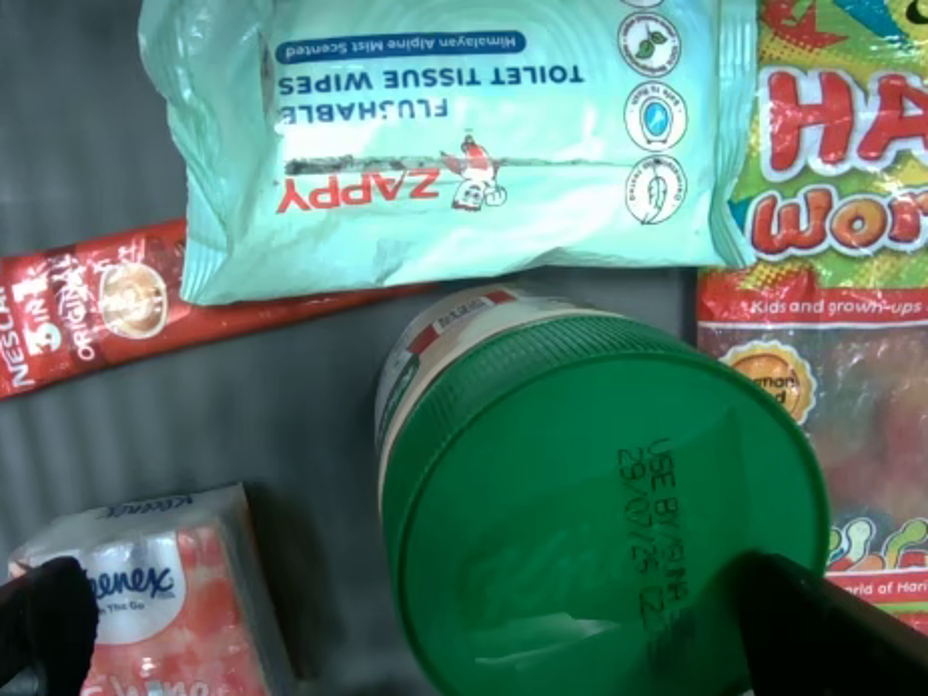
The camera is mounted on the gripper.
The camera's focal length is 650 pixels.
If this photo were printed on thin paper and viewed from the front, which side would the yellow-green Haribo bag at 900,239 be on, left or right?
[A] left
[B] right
B
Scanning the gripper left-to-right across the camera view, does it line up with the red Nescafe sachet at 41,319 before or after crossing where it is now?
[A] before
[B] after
A
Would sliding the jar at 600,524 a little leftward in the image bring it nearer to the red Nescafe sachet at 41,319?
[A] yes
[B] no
A
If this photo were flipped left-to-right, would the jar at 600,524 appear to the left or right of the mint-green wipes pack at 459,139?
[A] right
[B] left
B
